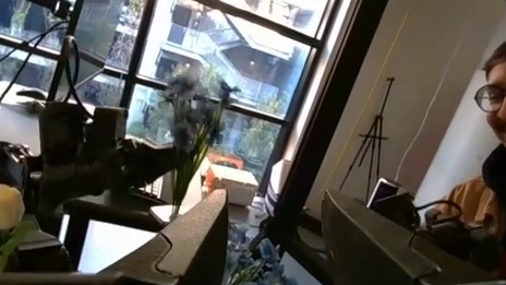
[request] Along the approach direction, how far must the gripper still advance to reach the white tulip near (4, 206)? Answer in mm. Reply in plain English.
[reply] Along the gripper's pointing direction, the white tulip near (4, 206) lies ahead of the fingertips by 194 mm.
[request] As seen by the hand camera, should the hand move up or down to line up on the white tulip near (4, 206)? Reply in plain English.
[reply] For the fingers to point right at the white tulip near (4, 206), the wrist-cam view says move down.
[request] With respect to the gripper, is the white tulip near (4, 206) located on the left or on the right? Reply in plain English.
[reply] The side of the gripper that the white tulip near (4, 206) is on is the left.
